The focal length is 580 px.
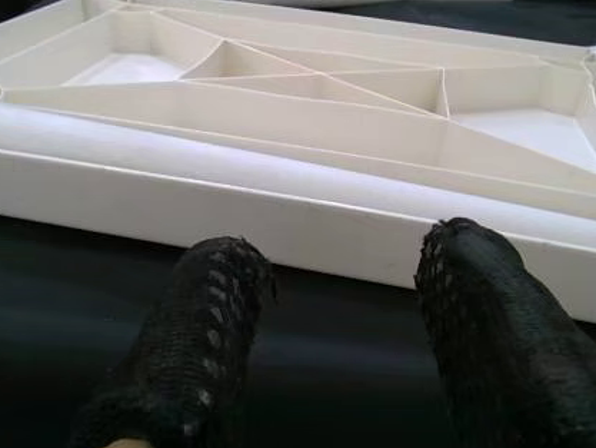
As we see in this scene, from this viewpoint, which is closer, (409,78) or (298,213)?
(298,213)

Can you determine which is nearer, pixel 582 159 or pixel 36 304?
pixel 36 304

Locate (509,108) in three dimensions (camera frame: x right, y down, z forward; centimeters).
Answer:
(16.2, -8.8, 45.1)

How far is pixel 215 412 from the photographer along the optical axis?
0.060 m

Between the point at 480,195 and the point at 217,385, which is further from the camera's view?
the point at 480,195

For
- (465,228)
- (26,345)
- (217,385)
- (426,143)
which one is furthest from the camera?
(426,143)

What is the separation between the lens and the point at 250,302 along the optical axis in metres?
0.090

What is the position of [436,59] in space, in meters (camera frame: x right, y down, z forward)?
(0.110, -0.130, 0.468)

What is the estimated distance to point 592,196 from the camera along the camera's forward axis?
0.263 m

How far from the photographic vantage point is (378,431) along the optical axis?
216 millimetres

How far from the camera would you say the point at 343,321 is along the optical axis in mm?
233

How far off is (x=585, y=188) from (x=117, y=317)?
0.742ft

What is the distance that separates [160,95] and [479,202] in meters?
0.196

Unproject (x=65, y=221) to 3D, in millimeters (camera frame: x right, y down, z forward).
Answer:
(-106, -1, 266)

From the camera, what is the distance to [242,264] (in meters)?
0.093

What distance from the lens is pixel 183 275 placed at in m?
0.084

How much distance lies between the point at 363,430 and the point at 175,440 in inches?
6.77

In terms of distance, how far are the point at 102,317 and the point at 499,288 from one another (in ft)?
0.609

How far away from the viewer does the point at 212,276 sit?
0.083 meters

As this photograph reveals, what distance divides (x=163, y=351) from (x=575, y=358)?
0.145 feet

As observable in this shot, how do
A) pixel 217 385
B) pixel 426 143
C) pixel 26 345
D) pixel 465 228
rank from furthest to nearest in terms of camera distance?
pixel 426 143
pixel 26 345
pixel 465 228
pixel 217 385

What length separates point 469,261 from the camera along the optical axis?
82 mm
